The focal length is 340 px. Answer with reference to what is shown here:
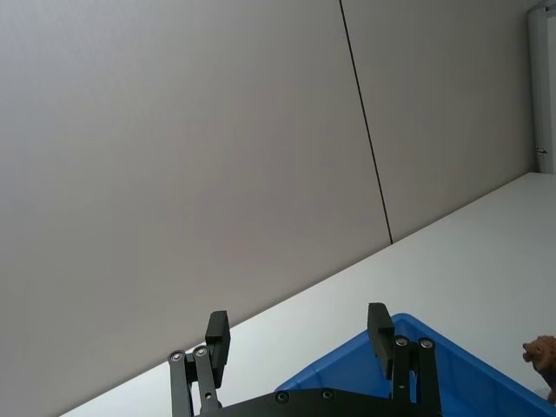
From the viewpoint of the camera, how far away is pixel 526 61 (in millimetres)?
742

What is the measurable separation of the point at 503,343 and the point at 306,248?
315 millimetres

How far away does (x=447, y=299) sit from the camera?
0.490m

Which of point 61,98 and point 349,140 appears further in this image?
point 349,140

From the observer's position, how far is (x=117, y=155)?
0.468m

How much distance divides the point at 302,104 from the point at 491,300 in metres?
0.400

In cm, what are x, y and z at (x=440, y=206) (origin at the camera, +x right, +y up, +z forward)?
(34.3, -0.7, 72.5)

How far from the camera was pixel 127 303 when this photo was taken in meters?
0.502

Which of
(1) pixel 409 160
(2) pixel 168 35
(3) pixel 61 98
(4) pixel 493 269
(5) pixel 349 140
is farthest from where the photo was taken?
(1) pixel 409 160

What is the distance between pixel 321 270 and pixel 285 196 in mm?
159

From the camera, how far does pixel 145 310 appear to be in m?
0.514

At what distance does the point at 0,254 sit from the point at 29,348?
0.137 metres

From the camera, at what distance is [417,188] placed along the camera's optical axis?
2.266 ft

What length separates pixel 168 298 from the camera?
0.526m

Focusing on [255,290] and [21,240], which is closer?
[21,240]

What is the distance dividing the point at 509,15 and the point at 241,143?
0.634 m

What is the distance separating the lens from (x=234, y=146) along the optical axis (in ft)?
1.744

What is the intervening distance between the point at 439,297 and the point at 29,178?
582 mm

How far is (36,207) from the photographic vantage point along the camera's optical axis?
438 millimetres

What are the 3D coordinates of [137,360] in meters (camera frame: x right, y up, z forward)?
(-0.217, -0.242, 0.521)

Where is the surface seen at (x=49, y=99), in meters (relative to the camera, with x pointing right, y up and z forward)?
(-0.290, 0.130, 0.427)

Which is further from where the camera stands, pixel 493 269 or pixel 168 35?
pixel 493 269

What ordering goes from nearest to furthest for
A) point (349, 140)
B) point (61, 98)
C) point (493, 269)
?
point (61, 98) < point (493, 269) < point (349, 140)
